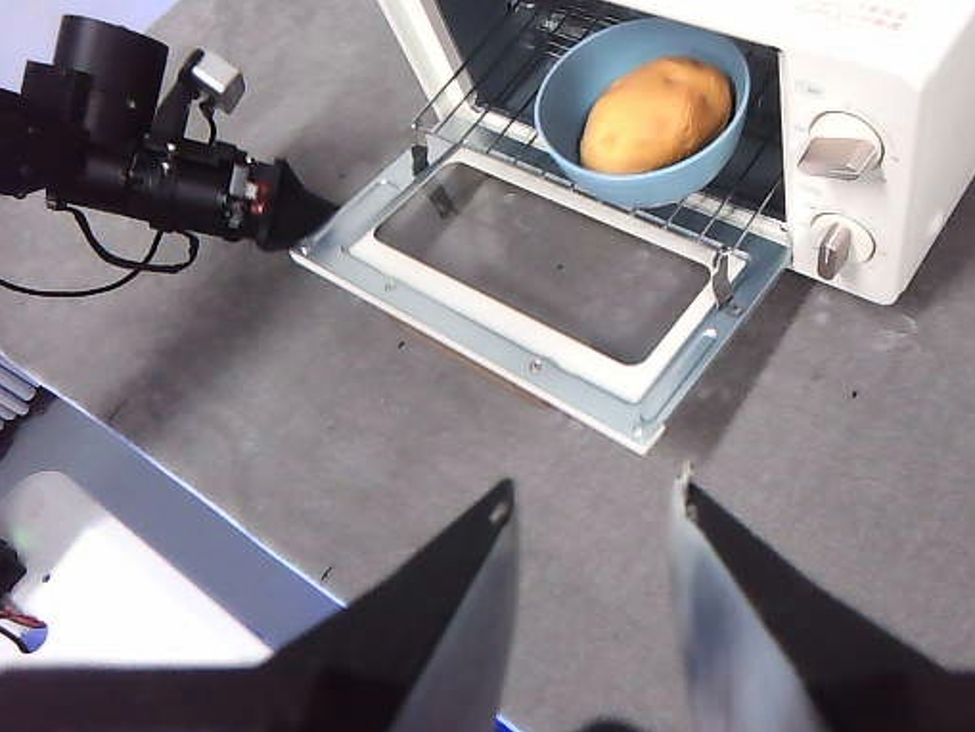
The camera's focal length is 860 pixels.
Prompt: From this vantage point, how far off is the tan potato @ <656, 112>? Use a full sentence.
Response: The tan potato @ <656, 112> is at a depth of 18.2 inches.

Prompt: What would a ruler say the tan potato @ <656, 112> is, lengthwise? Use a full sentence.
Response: The longest measurement of the tan potato @ <656, 112> is around 3.6 inches.

